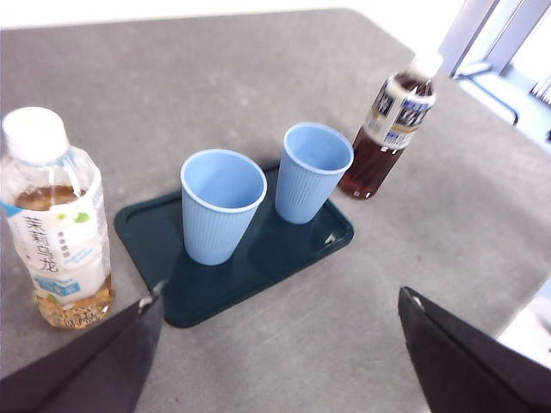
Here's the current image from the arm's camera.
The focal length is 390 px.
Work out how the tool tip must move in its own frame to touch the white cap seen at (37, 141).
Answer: 5 inches left; 1 inch up; 4 inches forward
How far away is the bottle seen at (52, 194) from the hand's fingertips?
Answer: about 7 inches
